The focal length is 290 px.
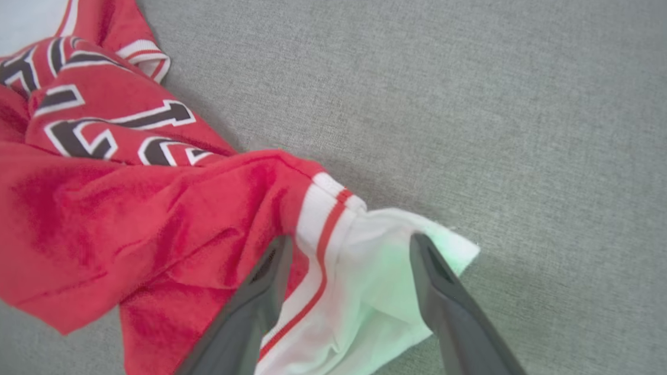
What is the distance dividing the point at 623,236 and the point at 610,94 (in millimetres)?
87

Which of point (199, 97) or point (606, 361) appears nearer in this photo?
point (606, 361)

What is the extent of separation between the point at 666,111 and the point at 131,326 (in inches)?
12.35

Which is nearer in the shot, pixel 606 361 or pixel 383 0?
pixel 606 361

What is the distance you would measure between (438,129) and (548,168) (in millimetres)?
64

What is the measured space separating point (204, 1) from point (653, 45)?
1.034 feet

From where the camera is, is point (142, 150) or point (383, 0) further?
point (383, 0)

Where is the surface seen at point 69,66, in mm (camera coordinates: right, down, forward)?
(-126, -58, 138)

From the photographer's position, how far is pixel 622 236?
0.472ft

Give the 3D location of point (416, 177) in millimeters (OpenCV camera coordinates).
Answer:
(46, -6, 161)

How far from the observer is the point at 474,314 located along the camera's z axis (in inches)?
2.72

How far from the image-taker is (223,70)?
19.0 cm

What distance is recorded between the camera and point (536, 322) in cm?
14.0

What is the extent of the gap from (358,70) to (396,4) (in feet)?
0.20

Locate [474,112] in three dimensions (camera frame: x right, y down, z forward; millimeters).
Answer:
(82, -44, 167)

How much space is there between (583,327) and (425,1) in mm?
217

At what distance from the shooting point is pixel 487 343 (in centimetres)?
6.2

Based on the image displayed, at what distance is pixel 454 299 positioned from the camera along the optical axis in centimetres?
7.4

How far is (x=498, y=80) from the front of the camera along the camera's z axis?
6.79 inches

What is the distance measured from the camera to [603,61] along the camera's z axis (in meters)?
0.17

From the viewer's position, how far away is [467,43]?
0.18 m
